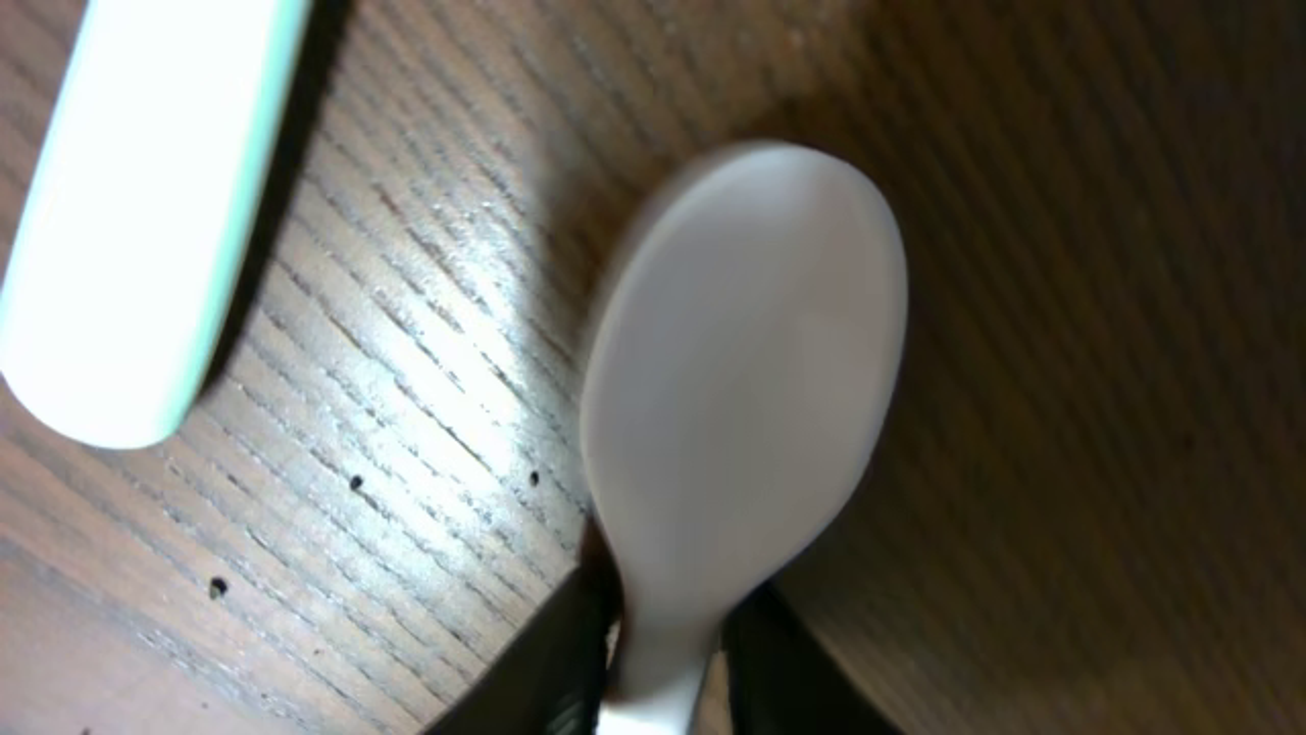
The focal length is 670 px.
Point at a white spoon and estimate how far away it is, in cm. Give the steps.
Position in the image: (745, 350)
Endpoints: (582, 416), (862, 472)
Span in the image = √((862 - 582)² + (472 - 416)²) = 286 px
Real span ≈ 3.4 cm
Distance from the camera = focal length · real span / span in the image = 670 · 3.4 / 286 = 8.0 cm
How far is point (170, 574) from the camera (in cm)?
9.9
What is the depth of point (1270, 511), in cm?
8.7
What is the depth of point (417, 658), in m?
0.104
